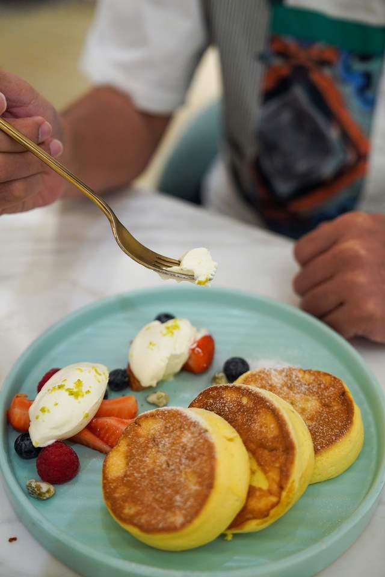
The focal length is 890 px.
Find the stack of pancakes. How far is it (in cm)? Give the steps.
Pixel: (230, 457)
Edges: (107, 508), (355, 405)
Size in the image = sqrt((355 - 107)^2 + (508 - 405)^2) = 269 px
Physical size: about 15.7 cm
Distance = focal length * physical size / size in the image = 890 * 15.7 / 269 = 51.9 cm
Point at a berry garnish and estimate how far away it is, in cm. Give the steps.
Pixel: (57, 463)
Edges: (40, 475), (74, 451)
Size in the image = sqrt((74 - 40)^2 + (475 - 451)^2) = 42 px
Physical size: about 2.6 cm
Distance = focal length * physical size / size in the image = 890 * 2.6 / 42 = 55.1 cm
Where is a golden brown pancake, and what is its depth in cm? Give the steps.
Pixel: (264, 450)
Edges: (244, 385), (283, 514)
Size in the image = sqrt((283 - 244)^2 + (514 - 385)^2) = 135 px
Physical size: about 7.9 cm
Distance = focal length * physical size / size in the image = 890 * 7.9 / 135 = 52.1 cm
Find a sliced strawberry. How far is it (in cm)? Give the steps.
Pixel: (108, 428)
Edges: (87, 428), (125, 428)
Size in the image = 125 - 87 = 38 px
Physical size: about 2.4 cm
Distance = focal length * physical size / size in the image = 890 * 2.4 / 38 = 56.2 cm
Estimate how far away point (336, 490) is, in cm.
55.2
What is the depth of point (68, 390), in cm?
57.0
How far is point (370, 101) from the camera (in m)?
0.840
